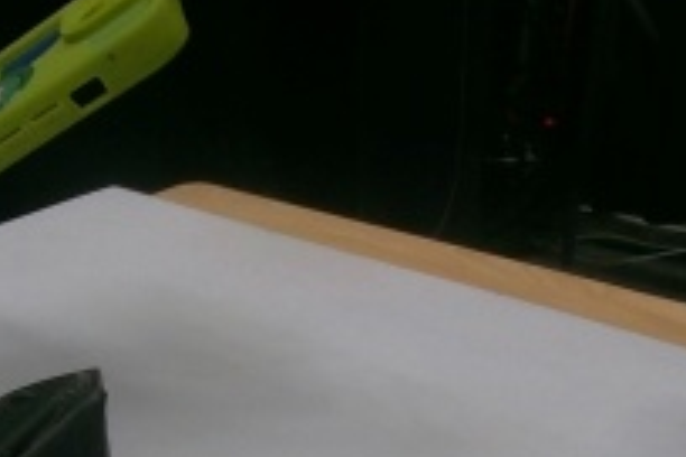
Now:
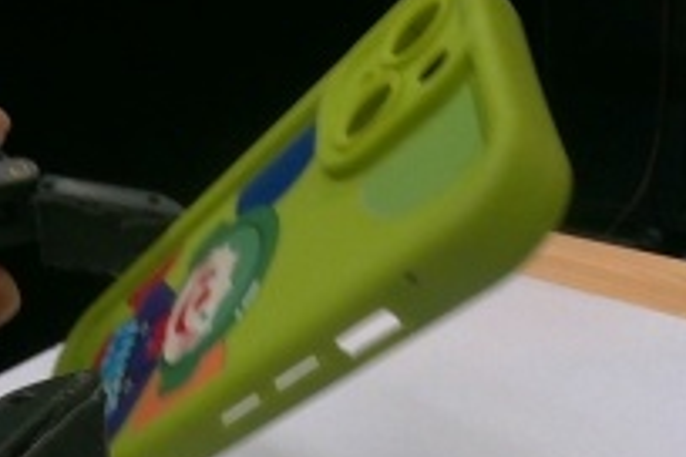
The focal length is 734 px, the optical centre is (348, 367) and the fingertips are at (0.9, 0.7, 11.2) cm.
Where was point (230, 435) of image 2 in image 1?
[2, 154]
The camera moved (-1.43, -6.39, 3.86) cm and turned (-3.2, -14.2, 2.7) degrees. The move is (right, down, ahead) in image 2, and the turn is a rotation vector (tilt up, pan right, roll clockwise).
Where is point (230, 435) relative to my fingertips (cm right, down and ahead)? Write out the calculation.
Same point in image 1: (2, 154)
Lens distortion: small
Without the rotation = (2, 154) rotated by (3.2, 14.2, -2.7) degrees = (191, 139)
Disparity in y = 139 - 435 = -296 px
Pixels from centre = 139 - 367 = -228 px
Depth = (focal length × move down - pixels from centre × move ahead) / disparity = (734 × (-6.39) - (-228) × 3.86) / (-296) = (-4690.26 - (-880.08)) / (-296) = -3810.18 / (-296) = 12.9 cm
Right of the camera = (x - centre x) × depth / focal length = (230 - 348) × 12.9 / 734 = -2.1 cm
Down from the camera = (y - centre y) × depth / focal length = (435 - 367) × 12.9 / 734 = 1.2 cm
Offset = (right, down, depth) - fingertips = (-2.1, 1.2, 12.9) - (0.9, 0.7, 11.2) = (-3.0, 0.5, 1.7) cm
Between the fingers? maybe
